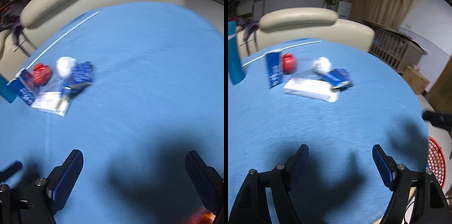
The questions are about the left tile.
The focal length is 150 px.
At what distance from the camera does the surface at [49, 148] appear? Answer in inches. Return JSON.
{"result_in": 10.6}
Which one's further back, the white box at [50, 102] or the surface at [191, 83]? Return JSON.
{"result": "white box at [50, 102]"}
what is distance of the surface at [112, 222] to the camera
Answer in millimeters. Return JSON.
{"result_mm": 156}
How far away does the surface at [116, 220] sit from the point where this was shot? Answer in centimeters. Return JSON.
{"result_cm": 15.5}
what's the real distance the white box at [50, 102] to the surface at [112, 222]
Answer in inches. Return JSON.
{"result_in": 10.2}
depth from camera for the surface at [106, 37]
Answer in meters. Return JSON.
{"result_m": 0.401}
